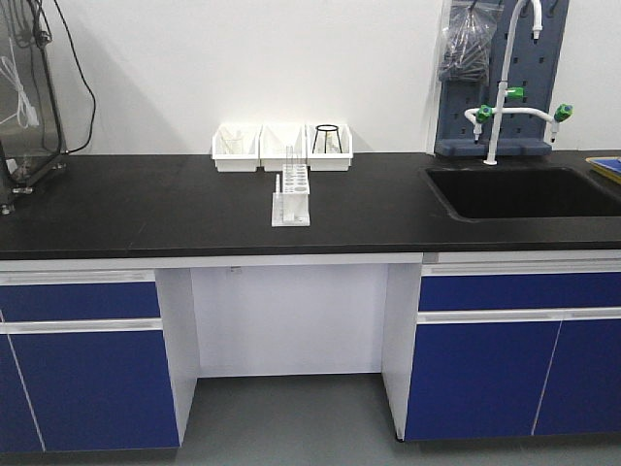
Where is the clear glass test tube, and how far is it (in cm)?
(292, 149), 178.4 cm
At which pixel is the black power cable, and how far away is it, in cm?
(66, 27), 159.8 cm
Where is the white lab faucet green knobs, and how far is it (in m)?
(476, 116), 1.445 m
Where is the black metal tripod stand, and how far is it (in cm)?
(325, 128), 174.4 cm
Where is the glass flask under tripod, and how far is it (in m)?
(333, 148), 1.702 m
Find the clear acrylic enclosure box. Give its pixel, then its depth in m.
(31, 146), 1.742 m
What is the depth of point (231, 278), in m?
1.59
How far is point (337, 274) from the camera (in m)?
1.60
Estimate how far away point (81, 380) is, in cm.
133.1
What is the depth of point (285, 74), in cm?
169.1
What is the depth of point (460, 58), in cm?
159.0
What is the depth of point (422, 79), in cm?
171.6
